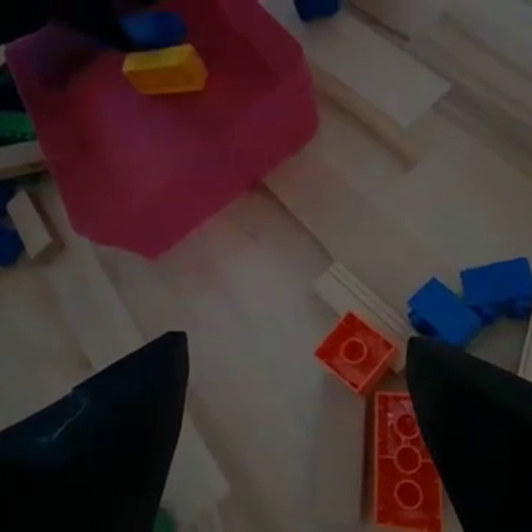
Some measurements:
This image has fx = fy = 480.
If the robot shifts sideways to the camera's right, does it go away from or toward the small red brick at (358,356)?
toward
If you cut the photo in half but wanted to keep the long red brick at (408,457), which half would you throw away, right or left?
left
